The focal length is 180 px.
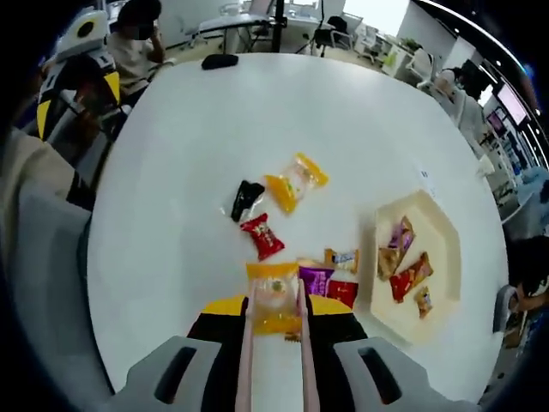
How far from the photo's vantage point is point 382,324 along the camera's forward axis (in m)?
0.164

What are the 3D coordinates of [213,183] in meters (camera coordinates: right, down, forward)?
(-0.079, -0.036, 0.213)

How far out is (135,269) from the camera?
16.2 centimetres

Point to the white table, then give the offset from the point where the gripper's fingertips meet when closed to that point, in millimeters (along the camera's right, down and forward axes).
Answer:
[171, 171], offset (-156, -112, 87)

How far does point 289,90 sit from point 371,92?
0.244 metres

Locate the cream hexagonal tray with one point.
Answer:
(442,249)

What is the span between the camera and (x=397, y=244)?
0.183 metres

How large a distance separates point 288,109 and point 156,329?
37.6 cm

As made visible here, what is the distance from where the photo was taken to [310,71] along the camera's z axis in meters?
0.362

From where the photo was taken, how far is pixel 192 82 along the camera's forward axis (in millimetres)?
308

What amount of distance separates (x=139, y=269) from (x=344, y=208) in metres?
0.264

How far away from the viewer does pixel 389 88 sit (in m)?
0.405

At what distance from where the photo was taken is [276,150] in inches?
9.46

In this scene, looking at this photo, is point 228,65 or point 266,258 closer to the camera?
point 266,258

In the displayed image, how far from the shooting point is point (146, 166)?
0.214 meters

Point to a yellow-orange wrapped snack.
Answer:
(273, 296)

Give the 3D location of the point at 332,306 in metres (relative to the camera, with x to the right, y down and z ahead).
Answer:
(0.030, 0.052, 0.088)

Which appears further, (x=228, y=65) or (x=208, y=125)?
(x=228, y=65)

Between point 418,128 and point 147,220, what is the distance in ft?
1.953

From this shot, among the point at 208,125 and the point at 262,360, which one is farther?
the point at 208,125
